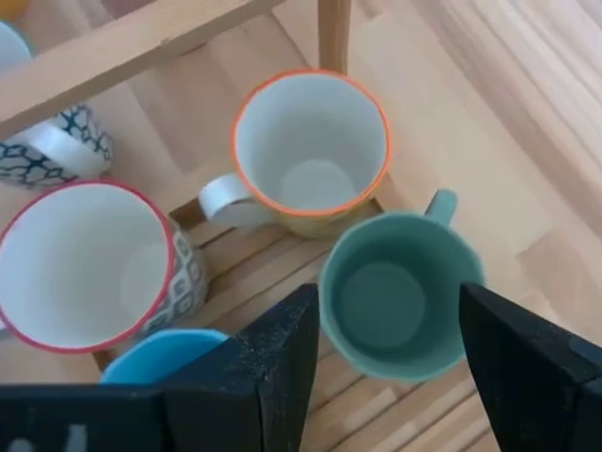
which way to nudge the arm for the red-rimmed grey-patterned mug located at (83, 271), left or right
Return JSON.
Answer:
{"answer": "left"}
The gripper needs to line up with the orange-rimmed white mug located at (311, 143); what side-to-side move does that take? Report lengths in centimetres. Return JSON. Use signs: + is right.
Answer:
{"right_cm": -4.2}
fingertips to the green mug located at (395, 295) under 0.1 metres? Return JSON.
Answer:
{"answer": false}
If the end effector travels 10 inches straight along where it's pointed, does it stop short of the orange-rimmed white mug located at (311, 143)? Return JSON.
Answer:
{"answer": false}
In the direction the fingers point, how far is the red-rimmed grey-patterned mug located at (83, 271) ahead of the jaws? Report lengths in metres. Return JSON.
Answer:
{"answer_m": 0.117}
